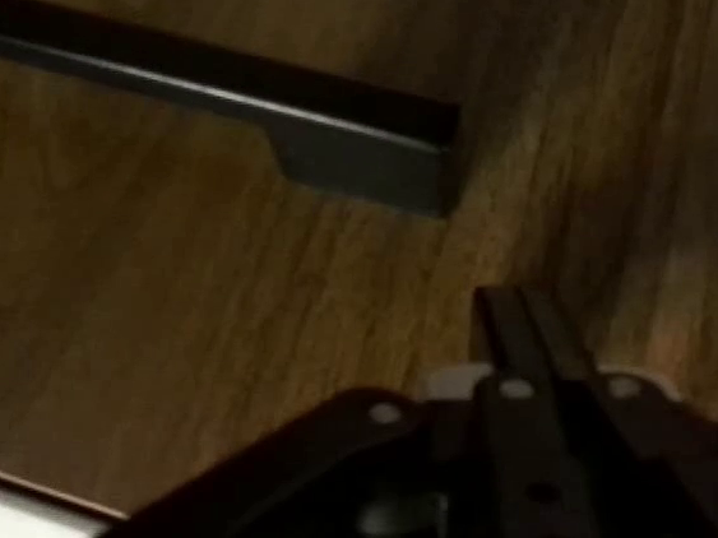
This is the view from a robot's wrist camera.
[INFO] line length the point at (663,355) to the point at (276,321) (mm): 78
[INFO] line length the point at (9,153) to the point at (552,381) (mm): 135
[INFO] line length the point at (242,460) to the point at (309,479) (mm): 9
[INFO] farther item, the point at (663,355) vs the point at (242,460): point at (663,355)
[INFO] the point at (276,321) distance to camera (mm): 193
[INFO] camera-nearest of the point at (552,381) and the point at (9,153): point at (552,381)
